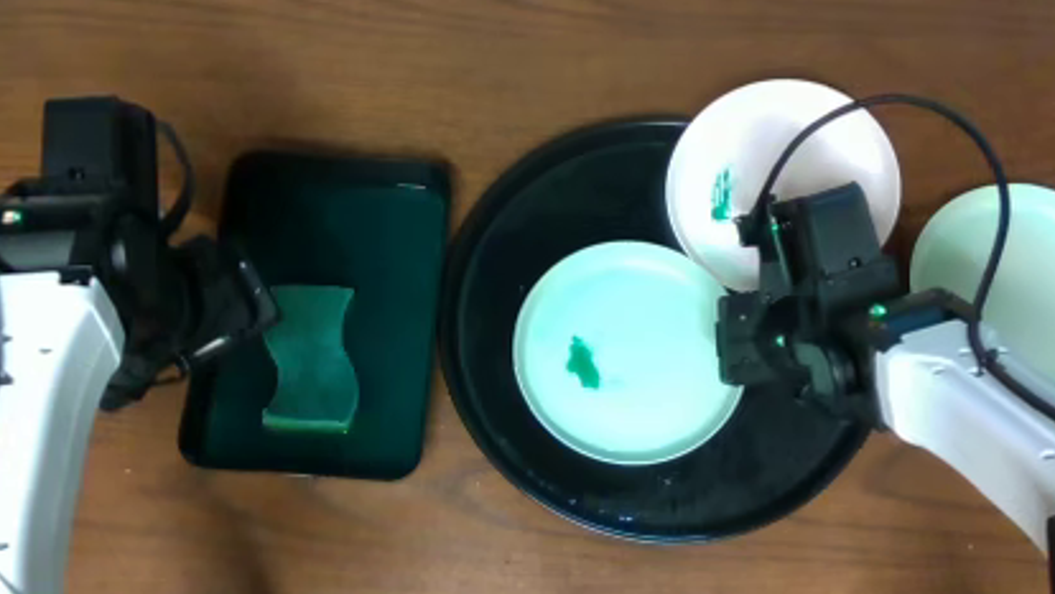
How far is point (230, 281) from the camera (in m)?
0.72
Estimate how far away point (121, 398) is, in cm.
73.7
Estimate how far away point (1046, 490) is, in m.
0.49
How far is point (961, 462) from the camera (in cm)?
58.3
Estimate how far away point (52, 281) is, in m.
0.52
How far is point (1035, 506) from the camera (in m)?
0.51
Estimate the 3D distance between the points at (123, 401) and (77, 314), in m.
0.24
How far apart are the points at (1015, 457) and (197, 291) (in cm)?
46.9
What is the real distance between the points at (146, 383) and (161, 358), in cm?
7.8
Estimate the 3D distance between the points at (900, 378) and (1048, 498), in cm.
13.1
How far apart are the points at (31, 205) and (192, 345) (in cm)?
18.0
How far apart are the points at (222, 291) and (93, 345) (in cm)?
19.7
